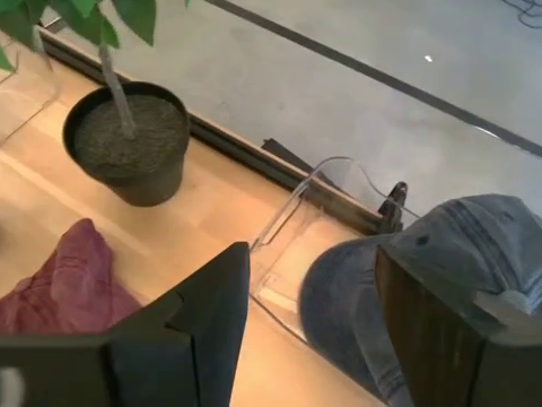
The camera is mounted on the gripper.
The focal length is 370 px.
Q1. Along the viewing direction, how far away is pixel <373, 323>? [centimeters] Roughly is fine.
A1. About 26 centimeters.

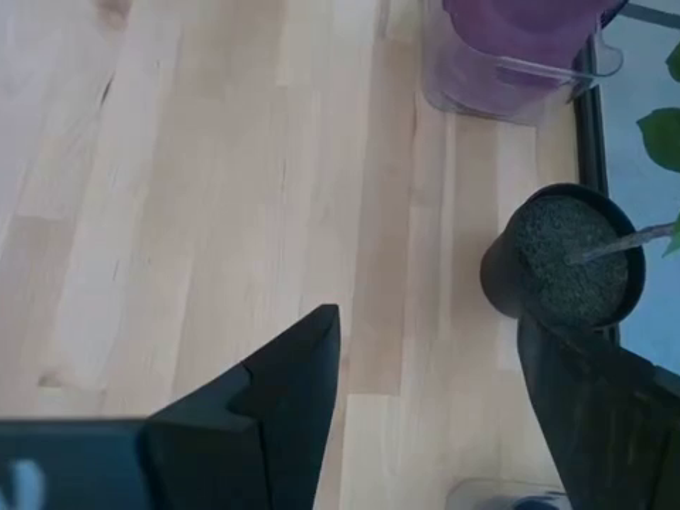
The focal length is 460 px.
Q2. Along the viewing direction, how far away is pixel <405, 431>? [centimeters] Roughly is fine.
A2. About 39 centimeters.

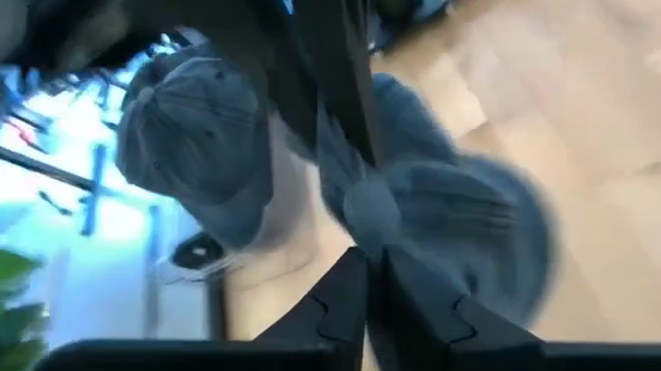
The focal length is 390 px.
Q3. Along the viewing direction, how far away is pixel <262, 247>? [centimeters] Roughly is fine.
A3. About 51 centimeters.

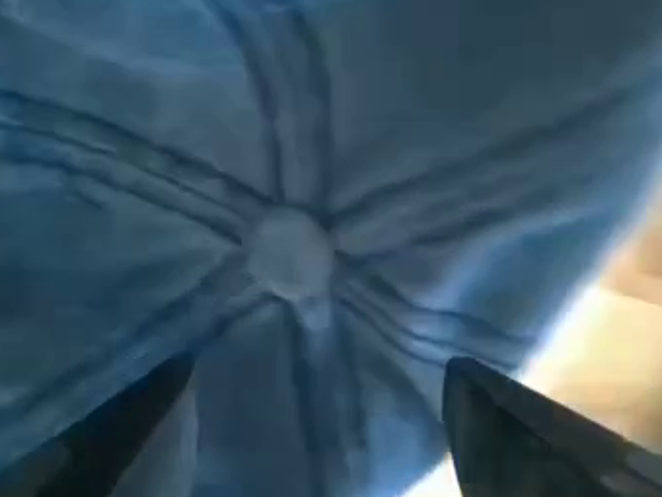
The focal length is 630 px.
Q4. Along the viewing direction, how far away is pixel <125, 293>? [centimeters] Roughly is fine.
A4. About 12 centimeters.

